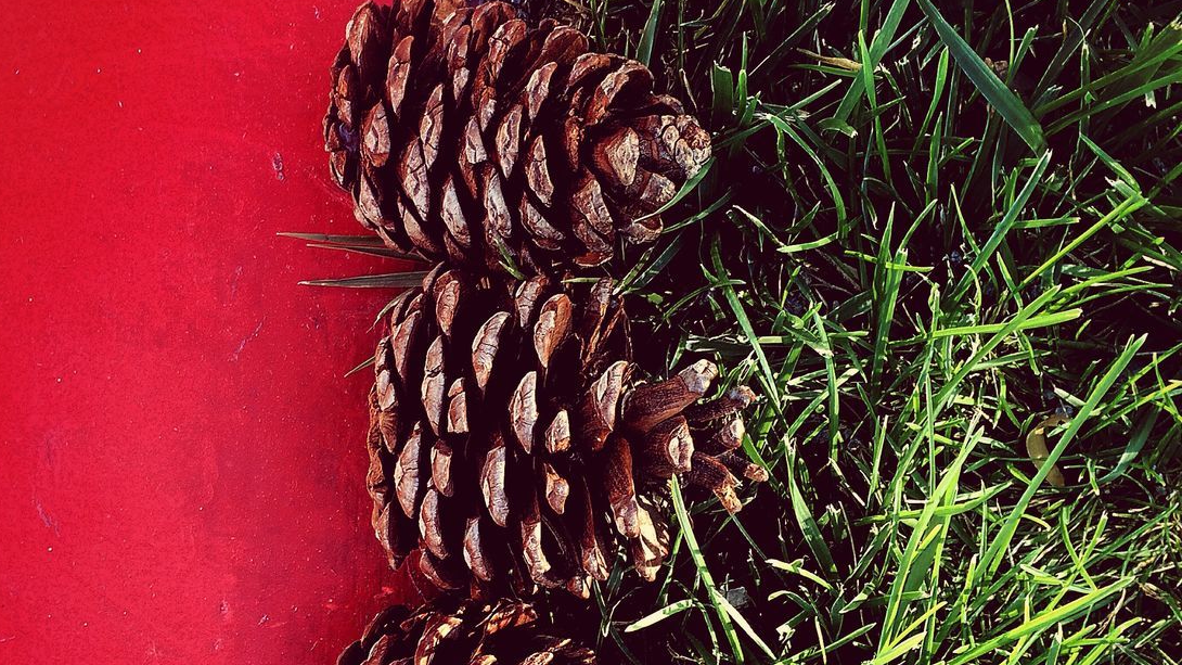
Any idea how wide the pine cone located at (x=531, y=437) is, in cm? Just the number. 5.7
